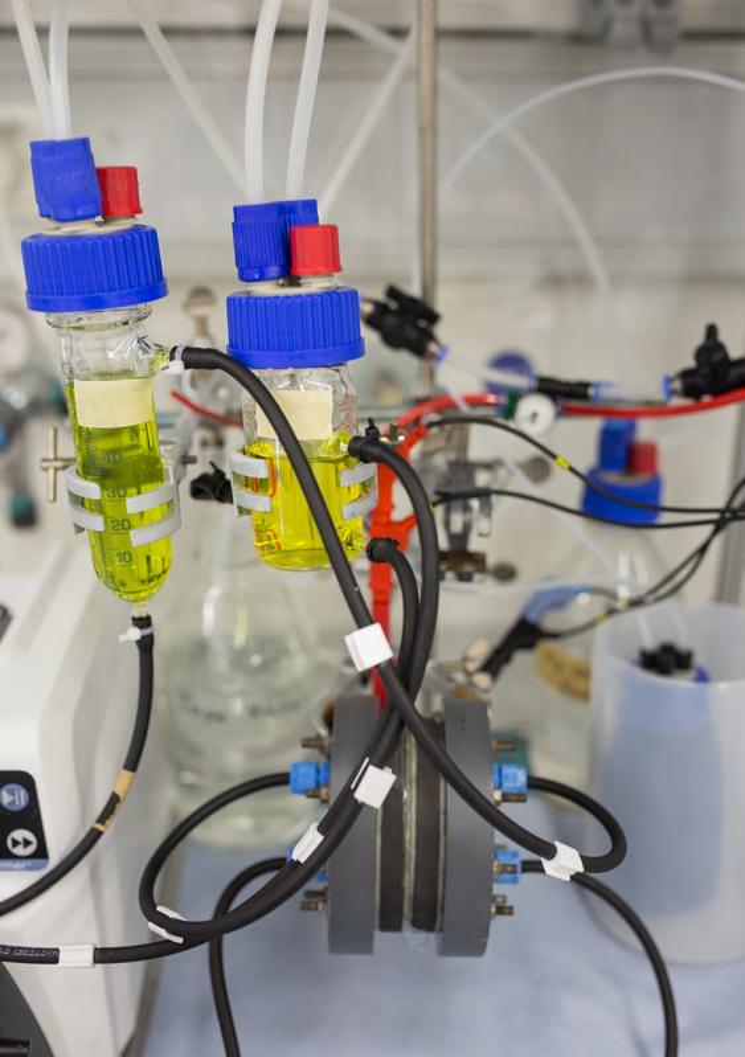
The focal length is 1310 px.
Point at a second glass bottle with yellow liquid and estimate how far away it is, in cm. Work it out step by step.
Position in the image: (106, 357)
Edges: (74, 139), (138, 603)
Size in pixels = √((138 - 74)² + (603 - 139)²) = 468 px
Real size ≈ 19.0 cm
Distance from the camera = focal length × real size / size in pixels = 1310 × 19.0 / 468 = 53.2 cm
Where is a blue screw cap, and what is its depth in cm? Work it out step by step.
Position in the image: (93, 270)
Edges: (27, 275), (162, 265)
Size in pixels = √((162 - 27)² + (275 - 265)²) = 135 px
Real size ≈ 5.1 cm
Distance from the camera = focal length × real size / size in pixels = 1310 × 5.1 / 135 = 49.5 cm
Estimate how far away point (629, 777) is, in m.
0.675
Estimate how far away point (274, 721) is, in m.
0.791
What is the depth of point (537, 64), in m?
0.819
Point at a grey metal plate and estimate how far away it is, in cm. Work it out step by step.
Position in the image: (357, 842)
Edges: (352, 693), (352, 953)
Size in pixels = 953 - 693 = 260 px
Real size ≈ 10.9 cm
Distance from the camera = focal length × real size / size in pixels = 1310 × 10.9 / 260 = 54.9 cm
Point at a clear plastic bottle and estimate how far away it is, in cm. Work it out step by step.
Position in the image: (299, 380)
Edges: (283, 203), (312, 568)
Size in pixels = √((312 - 283)² + (568 - 203)²) = 366 px
Real size ≈ 14.6 cm
Distance from the camera = focal length × real size / size in pixels = 1310 × 14.6 / 366 = 52.3 cm
